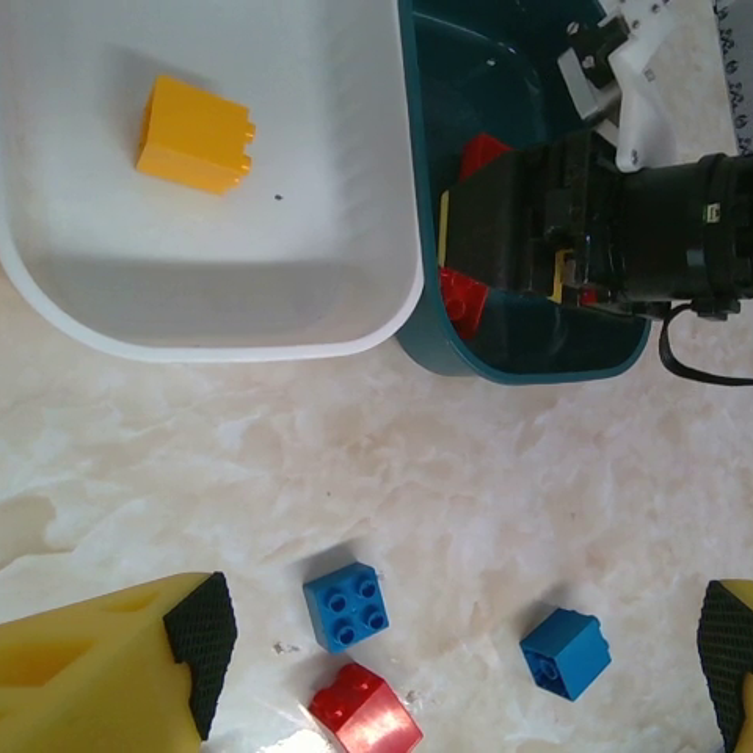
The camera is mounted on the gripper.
The blue lego seen at 563,650 stays put; if you carried the blue brick seen at 344,596 there, would you move it right or left across the image?
[a] left [b] right
=> b
Is the blue brick seen at 344,596 less wide than 8 cm?
[a] Yes [b] No
=> a
To reach the blue lego seen at 563,650, does the red lego seen at 358,706 need to go left or right, judging by the image?
[a] right [b] left
=> a
In terms of width, is the blue lego seen at 563,650 smaller than 2 cm?
[a] No [b] Yes
=> a
